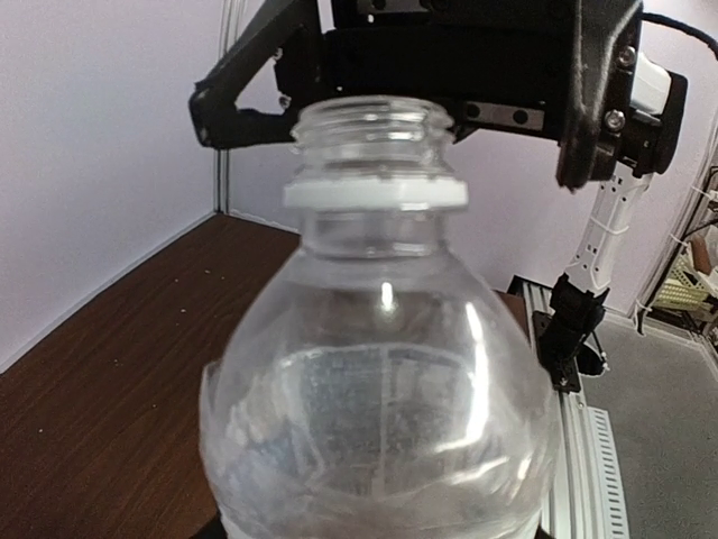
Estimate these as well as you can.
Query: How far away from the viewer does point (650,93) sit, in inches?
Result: Approximately 11.3 inches.
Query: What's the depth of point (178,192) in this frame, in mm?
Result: I'd say 708 millimeters.
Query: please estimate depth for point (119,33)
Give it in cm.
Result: Roughly 41.5 centimeters.
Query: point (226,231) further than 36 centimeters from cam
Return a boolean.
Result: True
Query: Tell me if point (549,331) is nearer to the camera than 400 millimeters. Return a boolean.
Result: False
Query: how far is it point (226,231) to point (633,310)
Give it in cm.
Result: approx 92.0 centimeters
